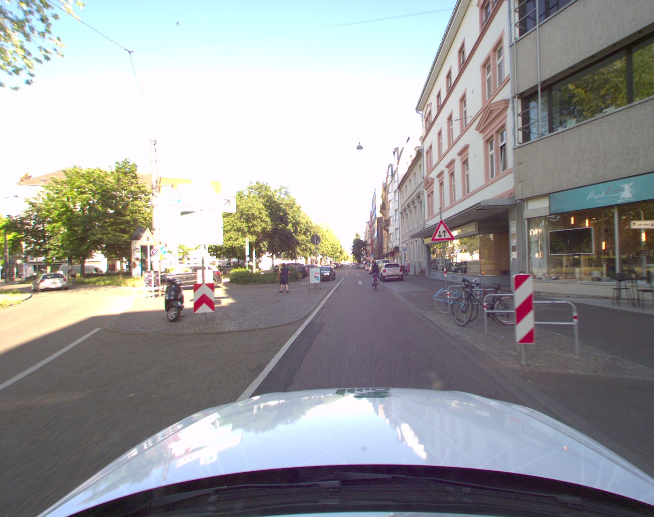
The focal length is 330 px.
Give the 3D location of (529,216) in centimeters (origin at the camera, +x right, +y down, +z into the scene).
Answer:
(761, -155, 1182)

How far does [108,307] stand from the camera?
45.7ft

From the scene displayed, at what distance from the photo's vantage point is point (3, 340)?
26.4ft

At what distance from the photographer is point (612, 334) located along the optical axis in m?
5.71

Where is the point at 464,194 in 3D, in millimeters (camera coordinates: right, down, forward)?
(8360, -3825, 19560)

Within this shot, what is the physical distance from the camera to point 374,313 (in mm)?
10316

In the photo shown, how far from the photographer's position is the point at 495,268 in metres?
16.8

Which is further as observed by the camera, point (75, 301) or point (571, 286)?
point (75, 301)

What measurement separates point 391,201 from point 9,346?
2056 inches

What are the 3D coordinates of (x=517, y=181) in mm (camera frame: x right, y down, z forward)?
(7277, -2892, 12064)

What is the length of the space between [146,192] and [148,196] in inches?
17.9

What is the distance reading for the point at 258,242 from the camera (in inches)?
1419

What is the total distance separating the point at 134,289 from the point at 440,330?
24924 millimetres

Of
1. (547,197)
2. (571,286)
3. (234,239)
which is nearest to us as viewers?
(571,286)

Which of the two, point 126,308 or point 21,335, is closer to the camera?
point 21,335

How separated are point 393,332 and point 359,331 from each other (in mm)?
798

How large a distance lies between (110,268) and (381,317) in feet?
187

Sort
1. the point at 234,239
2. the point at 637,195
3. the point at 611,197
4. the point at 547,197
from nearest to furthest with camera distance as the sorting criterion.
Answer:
the point at 637,195 < the point at 611,197 < the point at 547,197 < the point at 234,239

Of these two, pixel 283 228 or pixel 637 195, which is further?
pixel 283 228

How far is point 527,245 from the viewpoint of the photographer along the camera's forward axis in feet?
39.5

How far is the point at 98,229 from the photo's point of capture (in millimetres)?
34601

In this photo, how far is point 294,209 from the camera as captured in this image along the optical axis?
40.3 meters

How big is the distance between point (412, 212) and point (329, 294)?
23.3 metres
